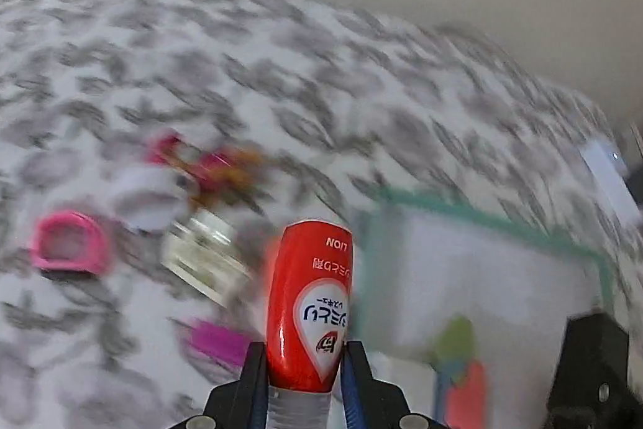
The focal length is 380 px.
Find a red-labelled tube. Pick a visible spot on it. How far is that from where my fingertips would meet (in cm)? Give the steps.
Where the fingertips would meet: pixel (300, 355), depth ≈ 13.1 cm
Red-labelled tube: pixel (310, 275), depth ≈ 11.0 cm
Forward = object depth - fingertip depth = 11.0 - 13.1 = -2.1 cm
Right of the fingertips ≈ 0.3 cm
Down from the fingertips ≈ -2.9 cm
Total distance = √(forward² + right² + down²) = √((-2.1)² + 0.3² + (-2.9)²) = 3.6 cm
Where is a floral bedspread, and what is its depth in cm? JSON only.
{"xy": [69, 360], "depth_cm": 21.2}
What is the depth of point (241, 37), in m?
0.35
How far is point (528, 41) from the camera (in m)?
0.40
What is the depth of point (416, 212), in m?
0.28
